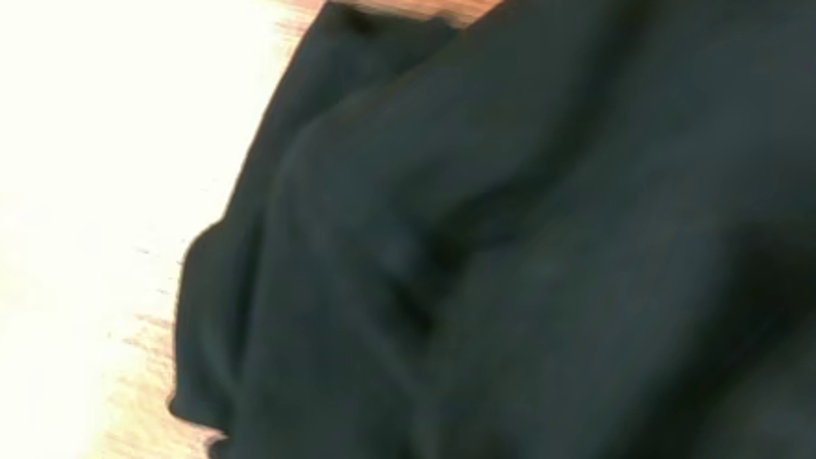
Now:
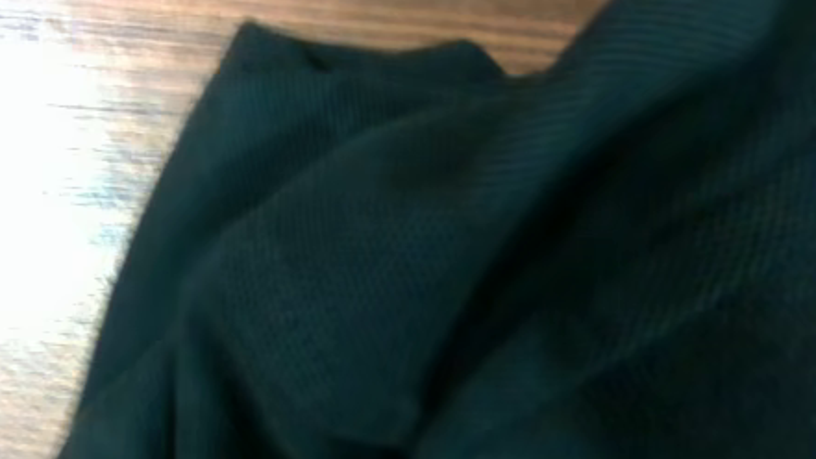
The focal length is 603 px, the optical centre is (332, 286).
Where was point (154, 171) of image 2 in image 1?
[316, 2]
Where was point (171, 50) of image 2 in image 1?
out of view
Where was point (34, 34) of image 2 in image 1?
out of view
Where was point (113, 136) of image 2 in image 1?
out of view
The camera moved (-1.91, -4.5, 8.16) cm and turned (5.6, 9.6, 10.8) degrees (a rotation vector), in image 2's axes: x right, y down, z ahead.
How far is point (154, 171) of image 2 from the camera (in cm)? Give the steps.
In image 1: (316, 2)
Lens distortion: small
With the camera's turn undone = (316, 2) rotated by (-5.6, -9.6, -10.8) degrees = (169, 82)
Parallax in y = 82 - 171 = -89 px
Pixels from centre = 82 - 286 = -204 px
Depth = (focal length * move down - pixels from centre * move ahead) / parallax = (603 * (-4.5) - (-204) * 8.16) / (-89) = (-2713.5 - (-1664.64)) / (-89) = -1048.86 / (-89) = 11.8 cm
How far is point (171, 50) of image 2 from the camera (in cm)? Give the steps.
In image 1: out of view, so can't triangulate
Estimated depth ≈ 11.2 cm
